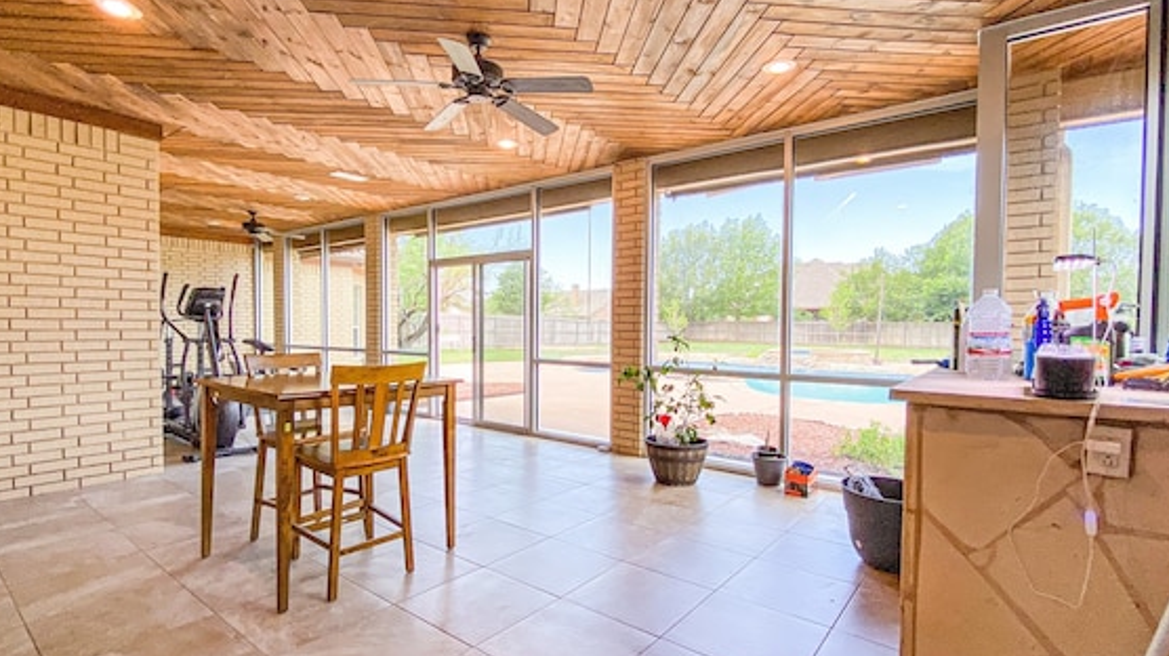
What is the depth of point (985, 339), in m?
2.053
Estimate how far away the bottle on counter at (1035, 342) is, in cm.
194.2
